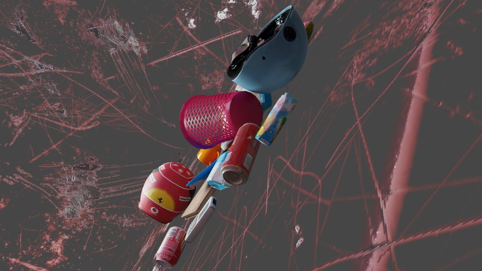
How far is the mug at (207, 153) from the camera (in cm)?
139.8
